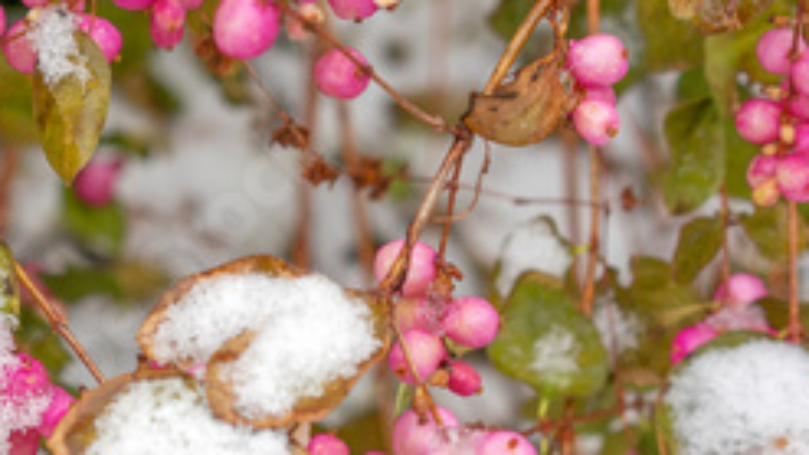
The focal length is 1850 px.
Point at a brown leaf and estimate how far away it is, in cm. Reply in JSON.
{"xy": [525, 103], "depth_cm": 25.2}
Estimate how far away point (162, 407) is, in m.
0.239
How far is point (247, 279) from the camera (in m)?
0.249
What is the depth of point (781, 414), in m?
0.289
